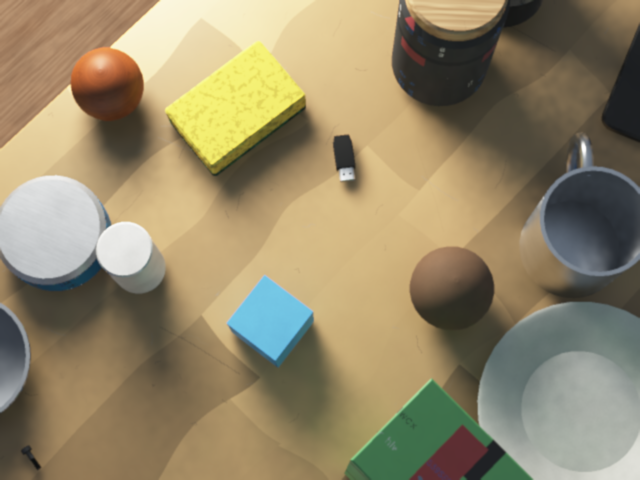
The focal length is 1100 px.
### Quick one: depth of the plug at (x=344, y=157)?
Approximately 34.1 inches

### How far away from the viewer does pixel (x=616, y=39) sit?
Approximately 35.3 inches

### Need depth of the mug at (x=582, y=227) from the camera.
Approximately 33.7 inches

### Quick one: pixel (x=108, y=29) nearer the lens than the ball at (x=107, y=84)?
No

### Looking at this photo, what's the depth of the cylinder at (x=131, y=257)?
Approximately 31.2 inches

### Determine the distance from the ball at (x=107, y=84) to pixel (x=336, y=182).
Approximately 7.6 inches

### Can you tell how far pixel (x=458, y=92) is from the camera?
Approximately 33.6 inches

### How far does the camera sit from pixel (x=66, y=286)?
Approximately 33.0 inches

